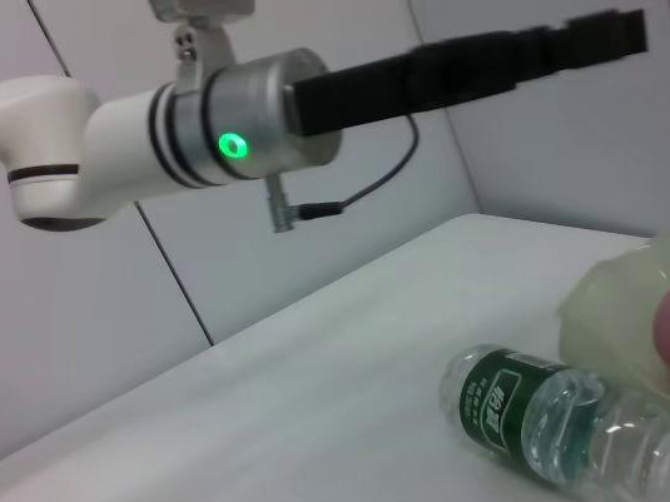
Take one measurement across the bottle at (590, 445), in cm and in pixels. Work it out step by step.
True size ≈ 5.9 cm
Opposite edges: (569, 494), (617, 384)
Apparent size = √((617 - 569)² + (494 - 384)²) = 120 px
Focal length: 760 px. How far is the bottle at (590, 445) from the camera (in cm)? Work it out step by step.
Depth = focal length × true size / apparent size = 760 × 5.9 / 120 = 37.4 cm
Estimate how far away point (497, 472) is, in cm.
43.8
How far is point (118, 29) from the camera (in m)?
0.74
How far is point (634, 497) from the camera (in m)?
0.34
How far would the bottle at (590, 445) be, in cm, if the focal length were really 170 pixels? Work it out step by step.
Depth = focal length × true size / apparent size = 170 × 5.9 / 120 = 8.4 cm
